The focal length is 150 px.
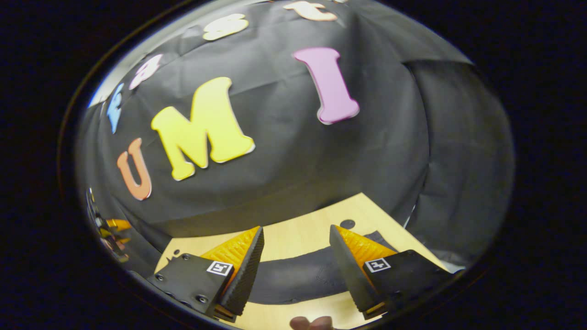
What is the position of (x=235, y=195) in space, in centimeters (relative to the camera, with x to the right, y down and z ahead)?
(-20.7, 10.5, 47.9)

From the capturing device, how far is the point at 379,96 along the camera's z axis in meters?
0.415

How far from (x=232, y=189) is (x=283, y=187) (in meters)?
0.178

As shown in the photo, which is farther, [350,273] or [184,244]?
[184,244]

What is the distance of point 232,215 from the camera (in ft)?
1.690

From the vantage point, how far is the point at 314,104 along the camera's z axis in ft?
1.350

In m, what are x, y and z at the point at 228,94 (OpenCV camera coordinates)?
(-0.206, -0.261, 0.368)

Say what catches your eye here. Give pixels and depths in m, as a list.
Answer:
- booth wall (285,151): 0.450 m

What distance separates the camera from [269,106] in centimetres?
39.9

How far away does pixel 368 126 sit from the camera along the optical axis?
45.7 centimetres

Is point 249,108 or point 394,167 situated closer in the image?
point 249,108

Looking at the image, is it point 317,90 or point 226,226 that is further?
point 226,226

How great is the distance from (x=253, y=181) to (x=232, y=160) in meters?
0.102

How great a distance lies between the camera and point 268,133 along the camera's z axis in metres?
0.425

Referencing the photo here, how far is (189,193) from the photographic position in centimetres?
45.0

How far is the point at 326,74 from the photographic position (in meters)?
0.378

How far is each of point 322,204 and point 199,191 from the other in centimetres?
47.4

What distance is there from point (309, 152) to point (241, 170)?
228 mm
